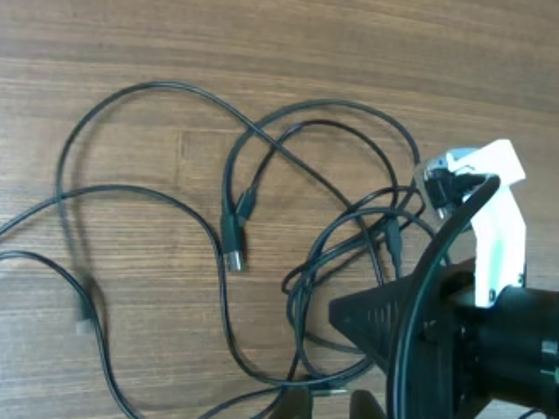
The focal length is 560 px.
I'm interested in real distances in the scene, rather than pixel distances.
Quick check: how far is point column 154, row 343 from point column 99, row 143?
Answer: About 134 mm.
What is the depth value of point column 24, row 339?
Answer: About 341 mm.
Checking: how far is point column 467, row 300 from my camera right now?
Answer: About 244 mm.
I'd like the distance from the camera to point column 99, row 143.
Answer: About 375 mm.
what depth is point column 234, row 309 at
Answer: About 373 mm.
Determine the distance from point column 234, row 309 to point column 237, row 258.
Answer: About 34 mm.
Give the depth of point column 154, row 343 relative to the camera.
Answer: About 358 mm.
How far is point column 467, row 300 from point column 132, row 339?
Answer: About 213 mm.
